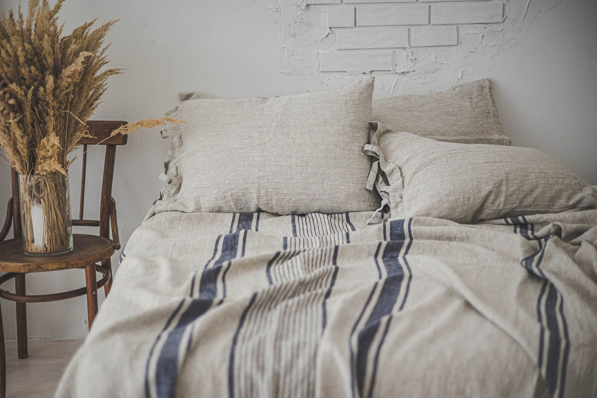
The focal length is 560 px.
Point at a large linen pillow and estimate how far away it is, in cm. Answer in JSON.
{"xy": [272, 155], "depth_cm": 172.0}
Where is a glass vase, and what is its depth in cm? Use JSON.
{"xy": [45, 215], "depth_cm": 161.2}
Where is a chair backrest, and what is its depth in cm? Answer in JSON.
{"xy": [106, 181], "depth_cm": 198.2}
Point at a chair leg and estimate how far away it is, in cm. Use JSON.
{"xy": [21, 318], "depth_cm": 204.6}
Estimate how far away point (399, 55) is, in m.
2.166
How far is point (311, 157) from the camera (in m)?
1.720
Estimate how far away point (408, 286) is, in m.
1.179
